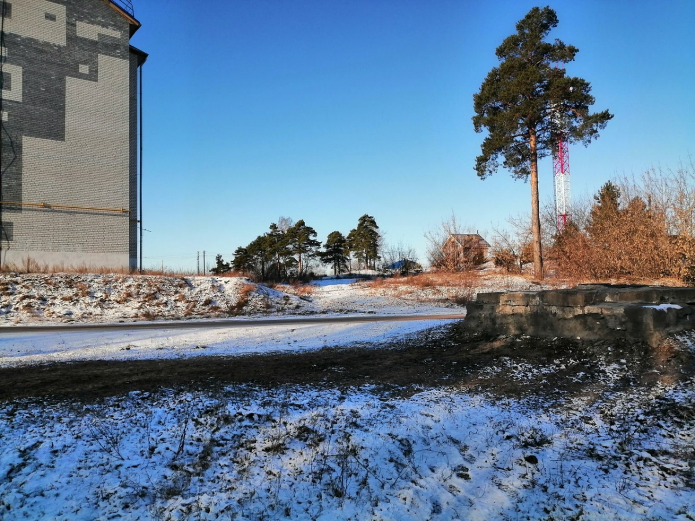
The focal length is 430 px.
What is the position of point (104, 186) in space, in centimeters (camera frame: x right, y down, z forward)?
(-1417, -431, 2533)

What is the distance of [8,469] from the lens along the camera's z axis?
3.86 m

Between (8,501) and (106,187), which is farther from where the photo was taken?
(106,187)

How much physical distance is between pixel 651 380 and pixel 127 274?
73.5 ft

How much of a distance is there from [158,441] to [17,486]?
116cm

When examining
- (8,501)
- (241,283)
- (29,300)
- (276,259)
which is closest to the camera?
(8,501)

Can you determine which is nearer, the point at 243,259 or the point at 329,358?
the point at 329,358

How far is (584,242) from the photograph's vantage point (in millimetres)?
24000

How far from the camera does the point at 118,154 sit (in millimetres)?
25938

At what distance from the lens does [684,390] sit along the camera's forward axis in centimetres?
564

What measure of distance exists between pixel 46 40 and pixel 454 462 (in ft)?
98.6

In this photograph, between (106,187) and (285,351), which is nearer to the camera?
(285,351)

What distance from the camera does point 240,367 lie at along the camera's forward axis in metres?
7.23

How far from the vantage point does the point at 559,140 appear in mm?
26500

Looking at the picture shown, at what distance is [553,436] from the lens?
4.74 m

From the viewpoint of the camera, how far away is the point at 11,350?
916cm

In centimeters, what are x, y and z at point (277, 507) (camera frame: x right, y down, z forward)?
(-59, 206, 362)

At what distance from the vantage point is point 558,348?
7688mm

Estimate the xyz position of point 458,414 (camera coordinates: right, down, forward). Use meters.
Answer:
(1.34, 1.85, 5.24)

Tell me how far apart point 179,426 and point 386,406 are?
2403mm

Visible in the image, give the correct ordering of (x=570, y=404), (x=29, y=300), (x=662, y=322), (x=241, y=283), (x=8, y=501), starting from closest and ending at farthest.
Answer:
(x=8, y=501)
(x=570, y=404)
(x=662, y=322)
(x=29, y=300)
(x=241, y=283)

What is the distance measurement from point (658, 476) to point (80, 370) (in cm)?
780

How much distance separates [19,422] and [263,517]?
3116 mm
